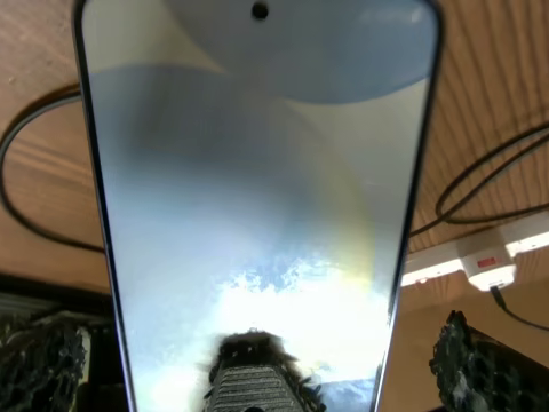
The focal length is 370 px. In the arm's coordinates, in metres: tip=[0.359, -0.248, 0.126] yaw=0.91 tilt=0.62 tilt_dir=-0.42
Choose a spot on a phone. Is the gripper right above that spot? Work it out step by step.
Phone: pixel (228, 195)
Spot straight below the gripper: (261, 335)
Offset right in the image ≈ -0.004 m
Offset up in the image ≈ 0.034 m
Image right, in the arm's axes = (cos(yaw), sin(yaw)) = (cos(0.91), sin(0.91)) = (0.614, 0.790)
Image up, in the arm's axes = (-sin(yaw), cos(yaw)) = (-0.790, 0.614)
Move = offset right × image right + offset up × image up = -0.004 × (0.614, 0.790) + 0.034 × (-0.790, 0.614) = (-0.029, 0.018) m
New position = tip + move = (0.359, -0.248) + (-0.029, 0.018) = (0.330, -0.230) m
Length of the move = √((-0.029)² + 0.018²) = 0.034 m
Lined up (within 0.02 m)? 0.034 ≥ 0.02, so no
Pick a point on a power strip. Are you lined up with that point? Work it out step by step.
Power strip: pixel (479, 255)
Spot straight below the gripper: (261, 335)
Offset right in the image ≈ 0.261 m
Offset up in the image ≈ -0.286 m, ignoring height (the point only appears above the landing spot because of the viewpoint)
Image right, in the arm's axes = (cos(yaw), sin(yaw)) = (cos(0.91), sin(0.91)) = (0.614, 0.790)
Image up, in the arm's axes = (-sin(yaw), cos(yaw)) = (-0.790, 0.614)
Move = offset right × image right + offset up × image up = 0.261 × (0.614, 0.790) + (-0.286) × (-0.790, 0.614) = (0.386, 0.031) m
New position = tip + move = (0.359, -0.248) + (0.386, 0.031) = (0.745, -0.217) m
Length of the move = √(0.386² + 0.031²) = 0.387 m
Lined up (within 0.02 m)? 0.387 ≥ 0.02, so no
